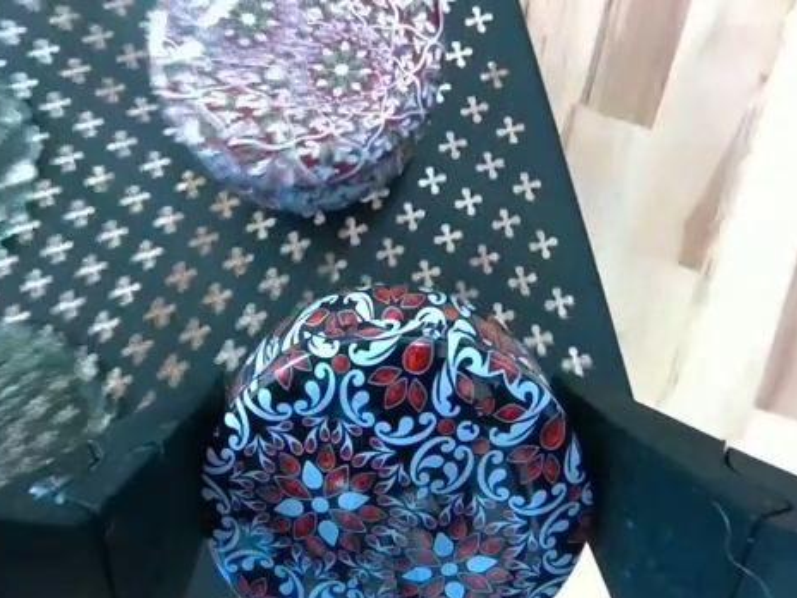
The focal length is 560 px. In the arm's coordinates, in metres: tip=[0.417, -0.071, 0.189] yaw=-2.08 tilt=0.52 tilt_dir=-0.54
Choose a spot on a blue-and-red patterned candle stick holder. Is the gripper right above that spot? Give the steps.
Blue-and-red patterned candle stick holder: pixel (395, 463)
Spot straight below the gripper: (390, 412)
Offset right in the image ≈ -0.001 m
Offset up in the image ≈ -0.008 m
Image right, in the arm's axes = (cos(yaw), sin(yaw)) = (cos(-2.08), sin(-2.08)) = (-0.487, -0.873)
Image up, in the arm's axes = (-sin(yaw), cos(yaw)) = (0.873, -0.487)
Move = offset right · image right + offset up · image up = -0.001 · (-0.487, -0.873) + (-0.008) · (0.873, -0.487) = (-0.006, 0.005) m
Goal = tip + move = (0.417, -0.071) + (-0.006, 0.005) = (0.411, -0.066) m
Length of the move = √((-0.006)² + 0.005²) = 0.008 m
Lined up (within 0.02 m)? 0.008 < 0.02, so yes
